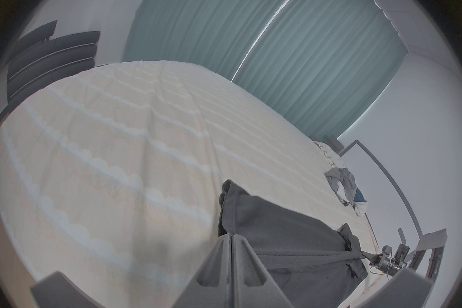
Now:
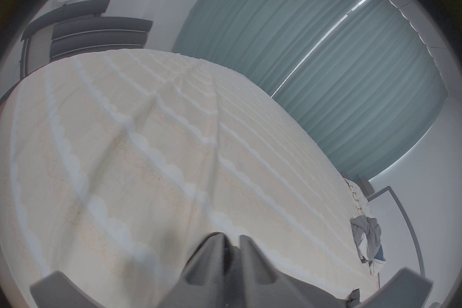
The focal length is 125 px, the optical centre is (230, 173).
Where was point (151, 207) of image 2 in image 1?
[189, 184]
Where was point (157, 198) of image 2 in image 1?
[189, 177]
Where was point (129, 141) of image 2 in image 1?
[152, 146]
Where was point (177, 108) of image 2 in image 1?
[169, 115]
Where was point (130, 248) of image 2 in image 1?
[187, 210]
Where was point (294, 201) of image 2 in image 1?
[272, 164]
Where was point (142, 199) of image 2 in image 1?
[181, 181]
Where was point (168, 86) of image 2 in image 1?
[153, 97]
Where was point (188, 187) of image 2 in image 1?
[204, 167]
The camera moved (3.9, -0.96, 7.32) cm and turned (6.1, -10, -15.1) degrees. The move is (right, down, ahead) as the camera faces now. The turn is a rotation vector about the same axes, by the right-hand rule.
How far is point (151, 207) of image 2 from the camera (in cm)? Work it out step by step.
Same point in image 1: (189, 184)
Lens distortion: too large to triangulate
Depth by eye ≈ 9.9 cm
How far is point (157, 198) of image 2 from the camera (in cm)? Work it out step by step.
Same point in image 1: (189, 177)
Lens distortion: too large to triangulate
Depth by eye ≈ 10.6 cm
